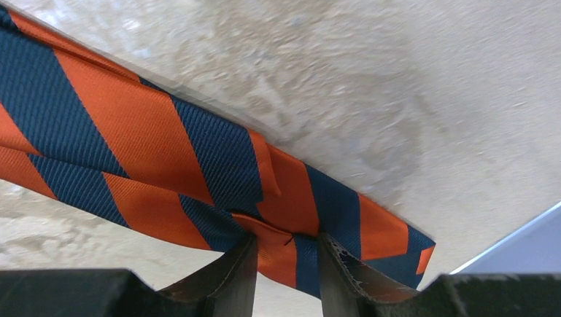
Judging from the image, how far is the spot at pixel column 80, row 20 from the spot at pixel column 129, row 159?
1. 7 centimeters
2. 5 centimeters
2. 5 centimeters
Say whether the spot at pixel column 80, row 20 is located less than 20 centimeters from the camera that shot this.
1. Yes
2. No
1. Yes
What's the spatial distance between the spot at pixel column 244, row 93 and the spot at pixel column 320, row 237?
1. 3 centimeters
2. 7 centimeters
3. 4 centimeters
2. 7 centimeters
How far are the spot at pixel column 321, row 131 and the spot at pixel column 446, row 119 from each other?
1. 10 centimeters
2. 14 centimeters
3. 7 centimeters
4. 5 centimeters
4. 5 centimeters
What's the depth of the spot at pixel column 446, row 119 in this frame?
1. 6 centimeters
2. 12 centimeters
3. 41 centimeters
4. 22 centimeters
2. 12 centimeters
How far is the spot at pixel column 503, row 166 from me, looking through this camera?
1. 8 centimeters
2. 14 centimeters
2. 14 centimeters
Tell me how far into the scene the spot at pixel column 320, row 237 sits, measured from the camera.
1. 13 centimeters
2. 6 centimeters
1. 13 centimeters
